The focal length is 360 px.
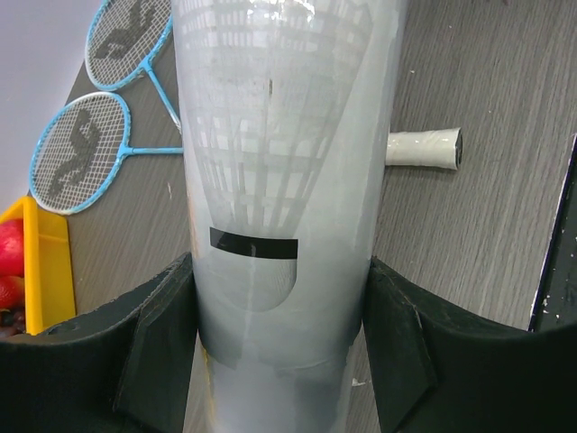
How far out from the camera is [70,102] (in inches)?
23.44

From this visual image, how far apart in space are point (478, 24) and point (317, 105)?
0.300 metres

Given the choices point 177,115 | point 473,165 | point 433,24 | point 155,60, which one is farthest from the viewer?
point 155,60

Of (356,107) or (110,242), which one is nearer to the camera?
(356,107)

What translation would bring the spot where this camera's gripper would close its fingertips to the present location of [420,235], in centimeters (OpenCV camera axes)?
(10.6, -0.5, 12.8)

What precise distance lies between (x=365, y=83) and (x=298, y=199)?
3.2cm

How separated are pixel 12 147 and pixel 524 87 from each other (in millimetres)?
712

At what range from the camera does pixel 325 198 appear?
91 millimetres

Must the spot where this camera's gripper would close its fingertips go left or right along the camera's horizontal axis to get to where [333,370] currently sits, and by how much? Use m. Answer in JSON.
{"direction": "right", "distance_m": 0.018}

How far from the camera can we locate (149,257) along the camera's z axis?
410mm

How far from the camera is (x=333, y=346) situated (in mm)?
113

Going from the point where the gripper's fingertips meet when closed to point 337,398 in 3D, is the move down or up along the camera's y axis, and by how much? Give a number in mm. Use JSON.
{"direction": "down", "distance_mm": 47}

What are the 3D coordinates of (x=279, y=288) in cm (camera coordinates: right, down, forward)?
(-0.3, 1.9, 9.9)

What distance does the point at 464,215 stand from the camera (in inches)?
10.48

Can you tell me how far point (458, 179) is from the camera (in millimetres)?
275

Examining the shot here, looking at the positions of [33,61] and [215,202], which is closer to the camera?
[215,202]

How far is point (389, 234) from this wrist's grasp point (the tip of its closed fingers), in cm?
16.3

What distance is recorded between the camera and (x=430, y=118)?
0.297m

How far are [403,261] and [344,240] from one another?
19.6 centimetres

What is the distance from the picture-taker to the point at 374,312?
0.388 feet

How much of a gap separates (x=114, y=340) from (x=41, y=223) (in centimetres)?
48.5

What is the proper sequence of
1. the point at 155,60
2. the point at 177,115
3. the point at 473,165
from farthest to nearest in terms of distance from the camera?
1. the point at 155,60
2. the point at 177,115
3. the point at 473,165

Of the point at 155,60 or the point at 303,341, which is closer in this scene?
the point at 303,341

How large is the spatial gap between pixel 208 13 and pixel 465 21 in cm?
31.0

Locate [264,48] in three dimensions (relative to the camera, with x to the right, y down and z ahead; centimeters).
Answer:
(-0.5, -3.7, 7.6)

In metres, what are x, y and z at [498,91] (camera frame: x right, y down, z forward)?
(0.165, -0.100, 0.277)

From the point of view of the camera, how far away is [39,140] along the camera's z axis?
0.601 metres
